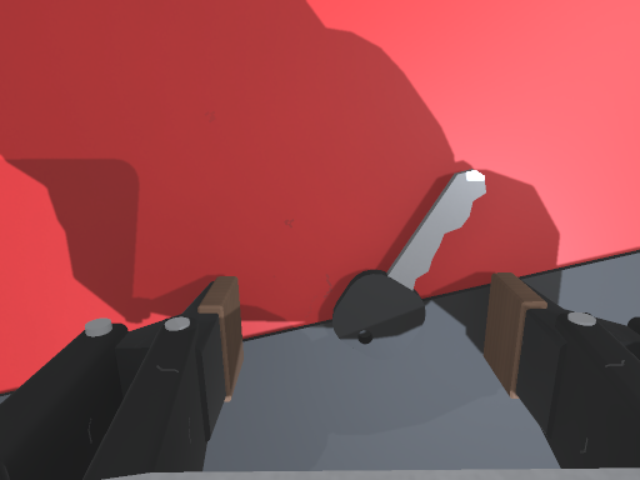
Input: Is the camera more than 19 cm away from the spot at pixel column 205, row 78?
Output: no
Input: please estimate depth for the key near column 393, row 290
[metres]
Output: 0.110
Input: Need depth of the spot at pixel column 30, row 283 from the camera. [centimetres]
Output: 11.9
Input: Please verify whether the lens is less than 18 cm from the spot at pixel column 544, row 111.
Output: yes
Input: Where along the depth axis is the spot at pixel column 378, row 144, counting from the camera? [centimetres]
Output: 10.6
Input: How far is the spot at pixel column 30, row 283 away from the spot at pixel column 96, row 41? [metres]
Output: 0.067
